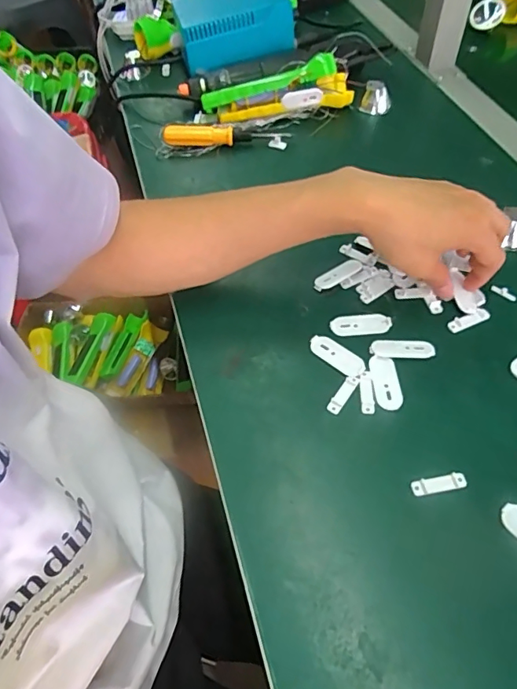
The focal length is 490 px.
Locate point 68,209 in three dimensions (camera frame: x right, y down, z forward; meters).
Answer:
(-0.128, -0.091, 0.321)

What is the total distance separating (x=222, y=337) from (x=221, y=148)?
27.4 centimetres

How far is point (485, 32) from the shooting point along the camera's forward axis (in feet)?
2.400

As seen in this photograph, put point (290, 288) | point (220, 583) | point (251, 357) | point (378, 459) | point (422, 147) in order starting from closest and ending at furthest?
point (378, 459) → point (251, 357) → point (290, 288) → point (220, 583) → point (422, 147)

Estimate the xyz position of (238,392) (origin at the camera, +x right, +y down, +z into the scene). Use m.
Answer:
(-0.017, 0.039, 0.396)

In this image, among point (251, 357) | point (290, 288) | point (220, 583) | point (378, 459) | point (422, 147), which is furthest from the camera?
point (422, 147)

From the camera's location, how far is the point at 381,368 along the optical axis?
39.7 centimetres

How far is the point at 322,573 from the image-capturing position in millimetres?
318

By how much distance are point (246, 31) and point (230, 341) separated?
1.442ft

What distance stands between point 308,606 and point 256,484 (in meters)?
0.085

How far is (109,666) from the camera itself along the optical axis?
38.7 centimetres

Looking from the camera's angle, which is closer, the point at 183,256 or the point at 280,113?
the point at 183,256

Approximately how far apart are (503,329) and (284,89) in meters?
0.379

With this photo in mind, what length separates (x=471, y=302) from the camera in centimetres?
42.8

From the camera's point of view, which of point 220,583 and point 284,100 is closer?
point 220,583

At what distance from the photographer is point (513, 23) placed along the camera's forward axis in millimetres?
738

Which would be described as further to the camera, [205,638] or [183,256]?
[205,638]

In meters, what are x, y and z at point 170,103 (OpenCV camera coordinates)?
(-0.116, -0.319, 0.633)

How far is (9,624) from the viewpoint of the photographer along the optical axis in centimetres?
28.9

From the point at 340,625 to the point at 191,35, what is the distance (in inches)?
26.07

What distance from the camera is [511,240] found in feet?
1.542

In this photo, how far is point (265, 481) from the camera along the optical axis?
1.168ft

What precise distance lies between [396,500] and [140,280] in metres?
0.259
